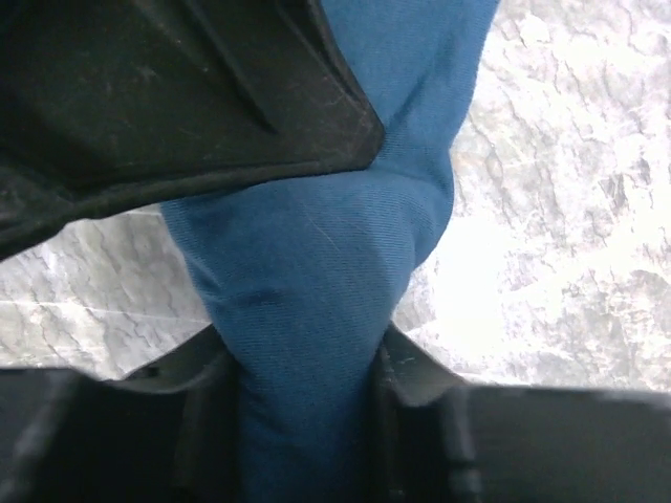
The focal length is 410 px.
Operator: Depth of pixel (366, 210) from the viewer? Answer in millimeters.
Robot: 96 mm.
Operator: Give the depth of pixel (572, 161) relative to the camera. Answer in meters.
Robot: 0.152 m.
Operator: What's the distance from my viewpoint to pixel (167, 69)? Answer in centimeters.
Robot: 6.9 cm.
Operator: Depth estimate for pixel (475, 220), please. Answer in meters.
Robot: 0.154 m.
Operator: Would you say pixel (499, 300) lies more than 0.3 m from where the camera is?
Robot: No.
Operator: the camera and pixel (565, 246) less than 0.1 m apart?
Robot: No.
